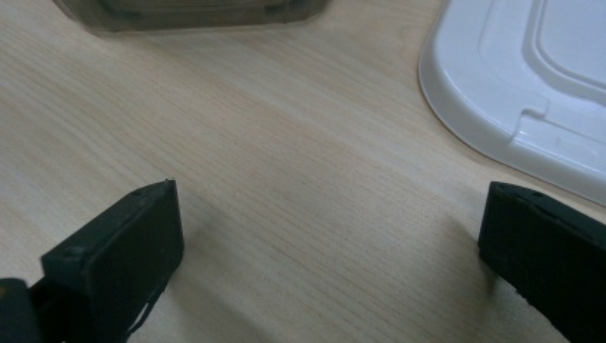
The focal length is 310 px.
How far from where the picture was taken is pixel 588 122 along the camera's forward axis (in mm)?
108

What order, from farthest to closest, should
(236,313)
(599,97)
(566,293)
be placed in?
(599,97), (236,313), (566,293)

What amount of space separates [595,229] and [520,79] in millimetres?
78

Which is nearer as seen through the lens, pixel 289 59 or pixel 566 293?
pixel 566 293

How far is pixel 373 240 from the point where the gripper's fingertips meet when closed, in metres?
0.025

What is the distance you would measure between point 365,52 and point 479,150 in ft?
0.203

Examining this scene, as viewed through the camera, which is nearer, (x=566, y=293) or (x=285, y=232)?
(x=566, y=293)

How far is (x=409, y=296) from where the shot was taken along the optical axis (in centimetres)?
9.0

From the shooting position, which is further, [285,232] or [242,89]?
[242,89]

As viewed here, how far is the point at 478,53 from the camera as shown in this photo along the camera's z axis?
4.65 inches

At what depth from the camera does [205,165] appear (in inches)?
4.33

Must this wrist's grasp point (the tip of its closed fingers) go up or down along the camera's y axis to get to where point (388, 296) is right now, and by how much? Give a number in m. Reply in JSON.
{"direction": "down", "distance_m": 0.030}

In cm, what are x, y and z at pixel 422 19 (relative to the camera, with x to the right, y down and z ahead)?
(5.6, -7.1, 14.4)

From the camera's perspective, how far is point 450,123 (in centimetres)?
11.6

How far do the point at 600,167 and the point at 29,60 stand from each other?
8.71 inches

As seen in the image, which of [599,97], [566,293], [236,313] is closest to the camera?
[566,293]

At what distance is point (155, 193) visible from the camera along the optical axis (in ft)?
0.238

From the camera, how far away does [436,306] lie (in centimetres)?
8.9

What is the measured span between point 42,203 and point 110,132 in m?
0.032

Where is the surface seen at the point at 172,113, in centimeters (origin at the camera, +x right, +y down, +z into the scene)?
(-5.0, -2.2, 12.0)

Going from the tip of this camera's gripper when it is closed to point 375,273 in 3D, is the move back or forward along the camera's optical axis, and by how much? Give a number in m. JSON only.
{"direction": "back", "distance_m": 0.019}

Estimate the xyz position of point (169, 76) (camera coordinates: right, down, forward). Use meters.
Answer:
(-0.055, -0.039, 0.129)

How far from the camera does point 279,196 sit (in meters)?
0.104

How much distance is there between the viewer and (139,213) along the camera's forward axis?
0.211ft

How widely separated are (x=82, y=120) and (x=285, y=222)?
89mm

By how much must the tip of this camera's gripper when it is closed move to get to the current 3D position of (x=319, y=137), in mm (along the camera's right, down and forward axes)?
(-3, -19, 2)
